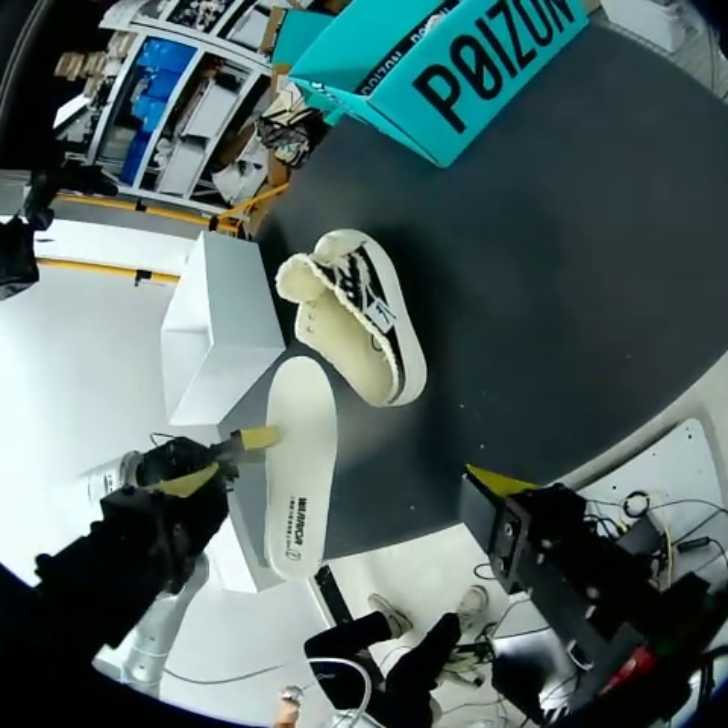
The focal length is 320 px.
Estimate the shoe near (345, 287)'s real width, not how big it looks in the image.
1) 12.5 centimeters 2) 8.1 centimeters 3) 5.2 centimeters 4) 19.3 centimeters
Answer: 1
